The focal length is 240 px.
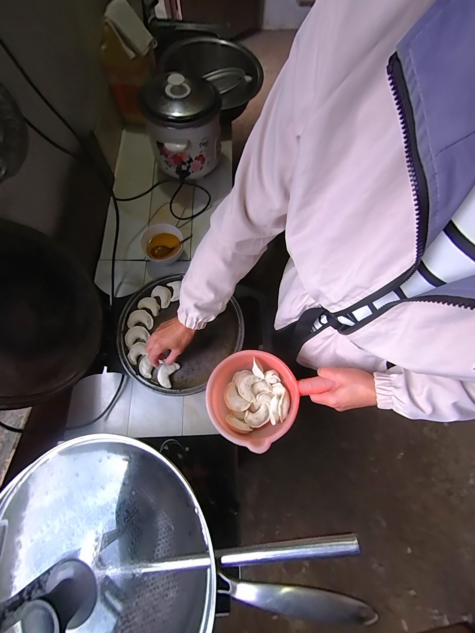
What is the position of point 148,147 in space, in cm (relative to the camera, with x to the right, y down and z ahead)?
(-36.2, -68.4, 96.3)

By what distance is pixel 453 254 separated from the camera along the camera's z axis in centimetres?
19.2

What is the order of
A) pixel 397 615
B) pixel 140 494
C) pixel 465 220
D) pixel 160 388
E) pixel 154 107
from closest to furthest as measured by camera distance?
pixel 465 220, pixel 140 494, pixel 160 388, pixel 154 107, pixel 397 615

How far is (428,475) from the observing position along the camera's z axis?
1.187m

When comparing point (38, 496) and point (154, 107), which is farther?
point (154, 107)

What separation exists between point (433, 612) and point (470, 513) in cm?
44.2

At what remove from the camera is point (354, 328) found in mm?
302

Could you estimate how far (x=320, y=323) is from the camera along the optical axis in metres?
0.478

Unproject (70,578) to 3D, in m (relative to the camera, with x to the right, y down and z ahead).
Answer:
(-0.209, 0.328, 0.297)

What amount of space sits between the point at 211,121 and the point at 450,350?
2.749ft

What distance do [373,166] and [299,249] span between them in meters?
0.127

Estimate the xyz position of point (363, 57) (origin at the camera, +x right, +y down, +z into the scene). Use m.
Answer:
(0.086, -0.175, 0.161)

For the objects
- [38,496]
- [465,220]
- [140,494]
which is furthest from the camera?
[140,494]

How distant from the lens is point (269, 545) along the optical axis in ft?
1.035

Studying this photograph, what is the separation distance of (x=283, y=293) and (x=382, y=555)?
1.382 metres

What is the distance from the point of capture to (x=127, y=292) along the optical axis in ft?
2.386

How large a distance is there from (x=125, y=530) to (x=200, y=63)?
1.554 metres

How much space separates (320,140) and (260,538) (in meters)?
1.510

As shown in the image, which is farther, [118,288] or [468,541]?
[468,541]

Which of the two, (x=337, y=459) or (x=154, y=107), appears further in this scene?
(x=337, y=459)

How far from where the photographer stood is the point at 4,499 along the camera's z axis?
14.58 inches

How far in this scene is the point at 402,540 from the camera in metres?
1.116

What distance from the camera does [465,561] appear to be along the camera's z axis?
1066 mm
